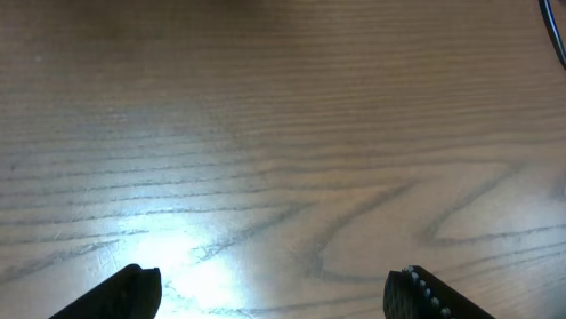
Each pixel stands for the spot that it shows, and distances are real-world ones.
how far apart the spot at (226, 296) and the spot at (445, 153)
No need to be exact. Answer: around 18 centimeters
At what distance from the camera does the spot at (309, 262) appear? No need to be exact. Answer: around 25 centimeters
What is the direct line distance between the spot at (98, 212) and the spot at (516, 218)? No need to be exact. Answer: around 32 centimeters
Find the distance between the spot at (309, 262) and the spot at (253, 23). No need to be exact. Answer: around 15 centimeters
